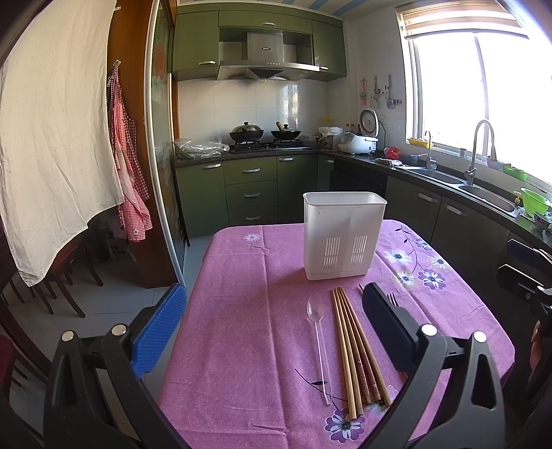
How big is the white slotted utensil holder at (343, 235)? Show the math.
Actual span ≈ 16.6 cm
Opposite edges: (344, 191), (345, 277)
Span in pixels = sqrt((345 - 344)^2 + (277 - 191)^2) = 86 px
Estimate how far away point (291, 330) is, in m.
0.298
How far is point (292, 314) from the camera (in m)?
0.327
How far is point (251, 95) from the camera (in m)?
1.963
